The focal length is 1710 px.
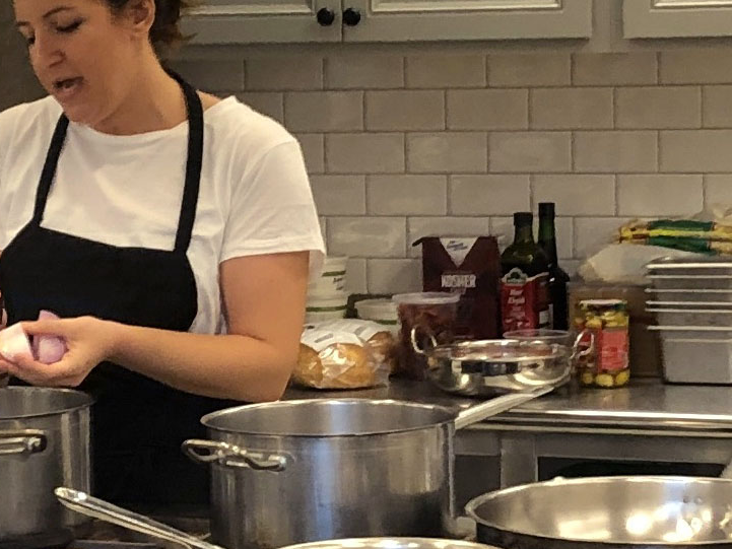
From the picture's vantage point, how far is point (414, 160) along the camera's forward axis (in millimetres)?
3967

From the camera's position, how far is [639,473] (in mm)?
3379

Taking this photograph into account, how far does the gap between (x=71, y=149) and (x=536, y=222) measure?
5.46ft

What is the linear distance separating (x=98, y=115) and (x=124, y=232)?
17 centimetres

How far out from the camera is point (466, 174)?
3935 mm

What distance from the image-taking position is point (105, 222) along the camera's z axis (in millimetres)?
2399

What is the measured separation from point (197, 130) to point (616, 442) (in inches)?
49.8

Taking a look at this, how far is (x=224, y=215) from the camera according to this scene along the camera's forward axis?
92.8 inches

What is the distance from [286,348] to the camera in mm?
2298

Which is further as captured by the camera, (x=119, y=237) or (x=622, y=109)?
(x=622, y=109)

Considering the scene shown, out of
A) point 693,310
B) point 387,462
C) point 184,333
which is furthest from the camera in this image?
point 693,310

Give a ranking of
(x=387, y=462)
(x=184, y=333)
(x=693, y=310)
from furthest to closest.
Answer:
1. (x=693, y=310)
2. (x=184, y=333)
3. (x=387, y=462)

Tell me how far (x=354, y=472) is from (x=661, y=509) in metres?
0.32

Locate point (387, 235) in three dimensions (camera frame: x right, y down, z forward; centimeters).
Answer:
(5, -9, 399)

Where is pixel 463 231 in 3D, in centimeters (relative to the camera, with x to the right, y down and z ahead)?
(22, -10, 394)

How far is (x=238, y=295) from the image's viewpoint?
2315 millimetres

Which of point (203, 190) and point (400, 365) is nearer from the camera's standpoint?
point (203, 190)

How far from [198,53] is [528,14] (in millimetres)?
725

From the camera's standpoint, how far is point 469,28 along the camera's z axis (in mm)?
3565

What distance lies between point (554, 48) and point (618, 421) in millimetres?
801

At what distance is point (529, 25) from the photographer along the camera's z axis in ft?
11.6

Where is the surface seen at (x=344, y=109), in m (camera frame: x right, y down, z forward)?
(-0.05, -0.39, 4.00)

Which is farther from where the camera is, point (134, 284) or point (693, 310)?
point (693, 310)
